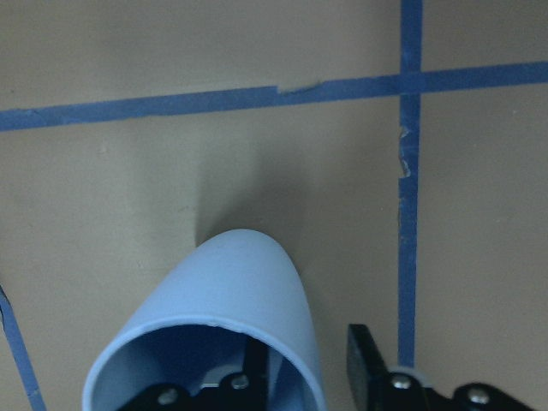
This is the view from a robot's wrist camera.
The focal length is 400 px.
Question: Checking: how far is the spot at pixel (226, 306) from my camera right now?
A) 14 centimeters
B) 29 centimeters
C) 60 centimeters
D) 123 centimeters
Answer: A

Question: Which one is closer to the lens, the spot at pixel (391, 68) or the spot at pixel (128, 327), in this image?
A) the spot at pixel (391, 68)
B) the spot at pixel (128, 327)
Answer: B

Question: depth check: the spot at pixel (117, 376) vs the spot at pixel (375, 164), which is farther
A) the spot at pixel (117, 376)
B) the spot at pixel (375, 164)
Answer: B

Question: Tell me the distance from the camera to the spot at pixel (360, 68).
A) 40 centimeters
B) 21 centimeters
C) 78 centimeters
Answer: B

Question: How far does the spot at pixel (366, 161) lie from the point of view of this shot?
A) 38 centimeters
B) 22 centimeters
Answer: B

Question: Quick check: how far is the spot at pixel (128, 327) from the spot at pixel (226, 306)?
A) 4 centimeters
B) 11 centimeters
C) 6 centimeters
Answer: A

